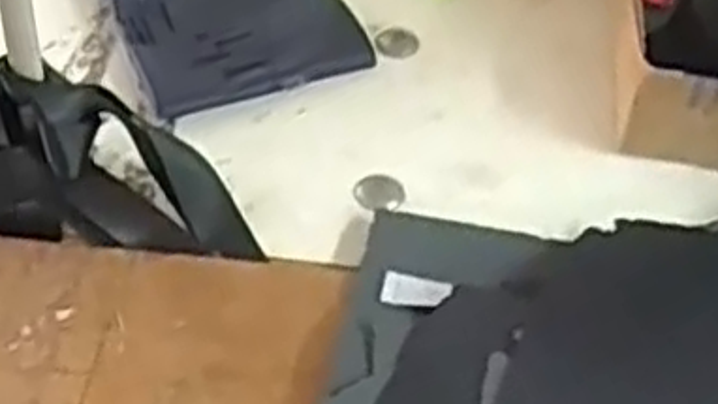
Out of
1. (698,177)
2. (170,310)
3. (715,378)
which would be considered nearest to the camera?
(715,378)

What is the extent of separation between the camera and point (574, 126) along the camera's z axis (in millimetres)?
664

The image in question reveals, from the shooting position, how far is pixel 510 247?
1.956 feet

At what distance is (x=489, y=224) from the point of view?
0.615 m

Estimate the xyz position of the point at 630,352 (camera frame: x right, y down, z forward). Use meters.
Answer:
(0.108, 0.060, 0.509)

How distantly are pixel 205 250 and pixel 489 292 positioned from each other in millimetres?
139

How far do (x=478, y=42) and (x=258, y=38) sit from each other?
127 mm

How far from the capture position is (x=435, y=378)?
0.518m

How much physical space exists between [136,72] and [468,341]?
0.855ft

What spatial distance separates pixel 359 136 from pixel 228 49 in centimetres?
9.4

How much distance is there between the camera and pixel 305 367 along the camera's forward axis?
0.545 m

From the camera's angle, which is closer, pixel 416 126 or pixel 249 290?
pixel 249 290

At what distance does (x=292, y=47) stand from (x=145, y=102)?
0.087m

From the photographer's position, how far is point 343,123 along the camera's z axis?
2.153 feet

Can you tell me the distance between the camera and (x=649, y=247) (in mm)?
583

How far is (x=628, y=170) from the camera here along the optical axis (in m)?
0.645

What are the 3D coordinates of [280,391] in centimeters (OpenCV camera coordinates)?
(-3.5, 8.4, 53.9)

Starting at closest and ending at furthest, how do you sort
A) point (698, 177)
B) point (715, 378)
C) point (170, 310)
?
point (715, 378) → point (170, 310) → point (698, 177)

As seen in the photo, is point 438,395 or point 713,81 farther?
point 713,81

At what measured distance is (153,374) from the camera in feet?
1.780

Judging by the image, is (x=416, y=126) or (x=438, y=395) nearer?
(x=438, y=395)

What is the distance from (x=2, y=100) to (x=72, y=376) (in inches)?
5.72

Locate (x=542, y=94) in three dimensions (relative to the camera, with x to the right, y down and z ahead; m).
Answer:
(0.099, -0.059, 0.679)
